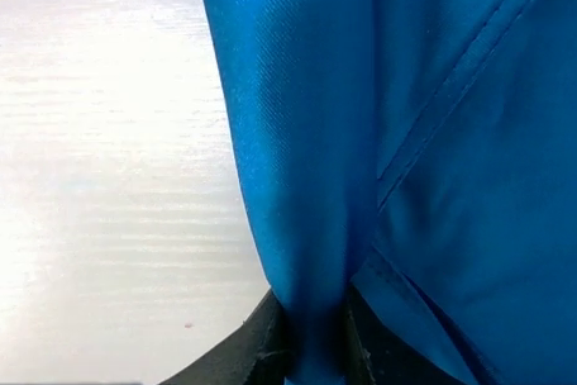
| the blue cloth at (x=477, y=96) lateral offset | 3.9 cm right |
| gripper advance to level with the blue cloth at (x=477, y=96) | 1.5 cm |
